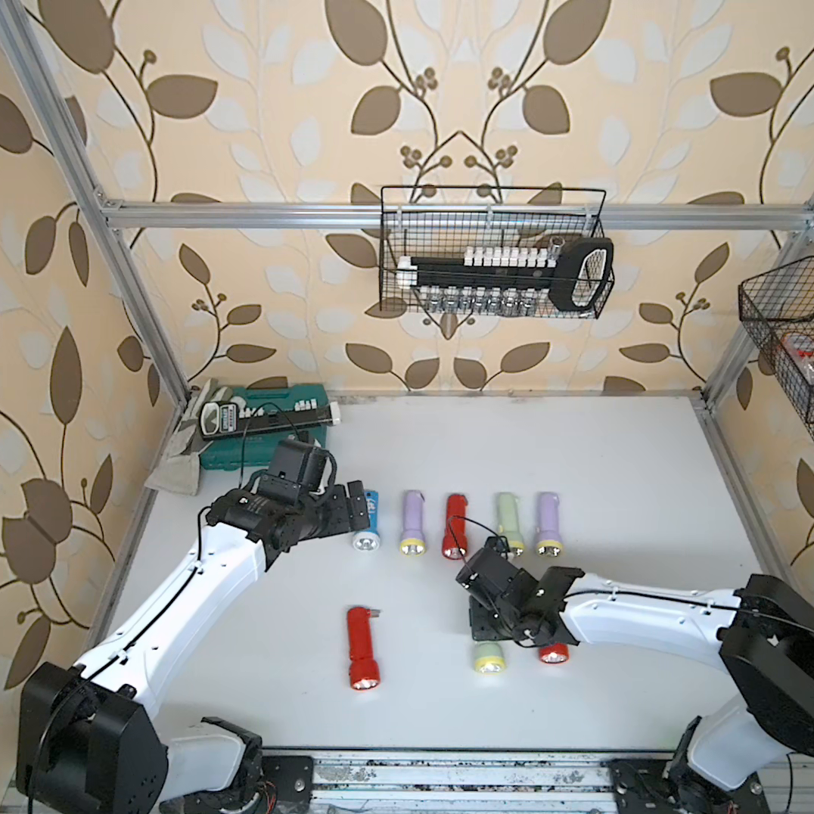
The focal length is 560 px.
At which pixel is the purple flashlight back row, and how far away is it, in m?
(413, 543), 0.968 m
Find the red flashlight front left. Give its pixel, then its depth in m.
(365, 672), 0.824 m
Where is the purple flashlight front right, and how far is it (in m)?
(548, 543), 0.961 m
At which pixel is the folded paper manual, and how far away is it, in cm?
(179, 473), 109.3 cm
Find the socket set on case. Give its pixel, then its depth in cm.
(214, 420), 109.6 cm
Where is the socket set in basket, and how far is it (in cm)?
(576, 274), 84.8 cm
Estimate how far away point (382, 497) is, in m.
1.05
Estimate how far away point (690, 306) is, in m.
1.09
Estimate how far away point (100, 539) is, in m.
0.98
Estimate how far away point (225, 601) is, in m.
0.52
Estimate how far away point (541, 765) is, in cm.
78.2
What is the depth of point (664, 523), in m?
1.00
